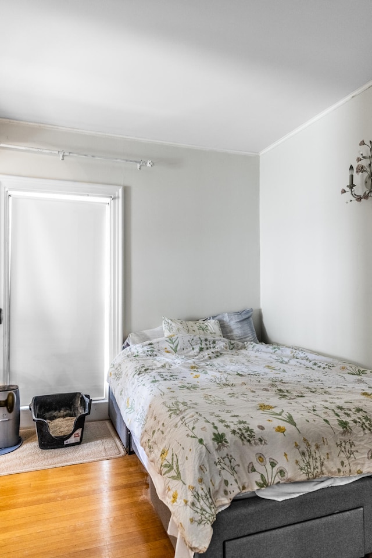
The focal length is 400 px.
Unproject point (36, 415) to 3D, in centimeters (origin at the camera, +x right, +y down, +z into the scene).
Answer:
(-116, 105, 305)

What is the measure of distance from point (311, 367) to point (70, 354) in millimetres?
2026

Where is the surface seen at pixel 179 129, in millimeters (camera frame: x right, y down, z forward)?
(-59, -1319, 3484)

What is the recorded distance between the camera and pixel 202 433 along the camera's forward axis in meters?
1.52

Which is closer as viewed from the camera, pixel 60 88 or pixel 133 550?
pixel 133 550

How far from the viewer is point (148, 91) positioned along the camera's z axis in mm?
2811

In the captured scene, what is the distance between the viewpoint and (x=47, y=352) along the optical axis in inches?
134

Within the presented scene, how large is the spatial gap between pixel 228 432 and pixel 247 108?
2.49 m

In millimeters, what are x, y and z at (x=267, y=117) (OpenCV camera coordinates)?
(664, -1326, 3238)

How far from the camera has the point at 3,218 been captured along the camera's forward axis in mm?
3279

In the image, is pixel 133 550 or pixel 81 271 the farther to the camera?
pixel 81 271

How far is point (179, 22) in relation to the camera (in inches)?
81.2

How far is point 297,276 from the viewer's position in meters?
3.46

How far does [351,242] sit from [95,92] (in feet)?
7.01

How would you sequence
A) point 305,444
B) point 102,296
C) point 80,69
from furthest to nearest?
point 102,296 → point 80,69 → point 305,444

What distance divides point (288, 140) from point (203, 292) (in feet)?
5.28

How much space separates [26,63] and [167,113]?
3.64 feet

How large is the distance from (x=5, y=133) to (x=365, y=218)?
292 cm

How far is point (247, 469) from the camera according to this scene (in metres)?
1.47

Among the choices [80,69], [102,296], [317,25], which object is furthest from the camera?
[102,296]

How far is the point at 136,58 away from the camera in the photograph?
93.7 inches

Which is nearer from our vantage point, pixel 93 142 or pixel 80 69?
pixel 80 69

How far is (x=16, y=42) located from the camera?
7.31 feet
